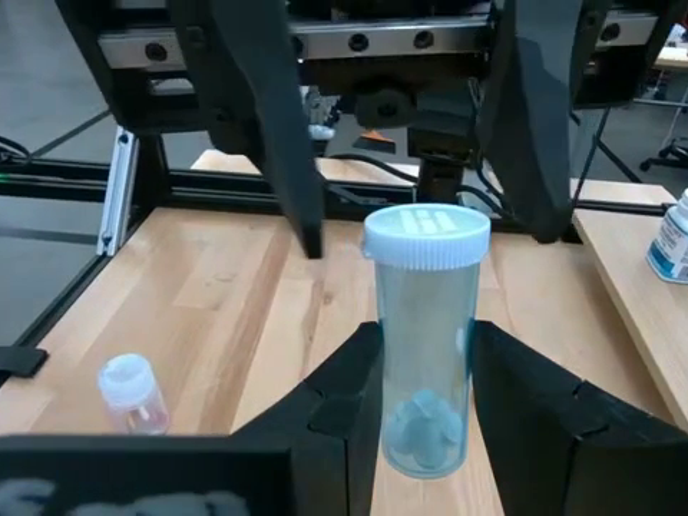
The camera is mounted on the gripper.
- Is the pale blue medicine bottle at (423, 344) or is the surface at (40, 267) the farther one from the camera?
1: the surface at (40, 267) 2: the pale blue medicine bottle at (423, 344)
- 1
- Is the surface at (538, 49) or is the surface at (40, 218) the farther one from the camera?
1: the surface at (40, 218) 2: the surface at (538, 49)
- 1
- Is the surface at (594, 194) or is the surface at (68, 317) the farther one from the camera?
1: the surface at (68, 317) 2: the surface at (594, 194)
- 2
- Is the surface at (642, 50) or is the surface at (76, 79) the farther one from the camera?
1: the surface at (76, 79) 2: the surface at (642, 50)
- 1
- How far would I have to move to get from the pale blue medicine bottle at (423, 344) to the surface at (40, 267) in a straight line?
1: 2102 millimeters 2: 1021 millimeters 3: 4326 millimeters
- 1
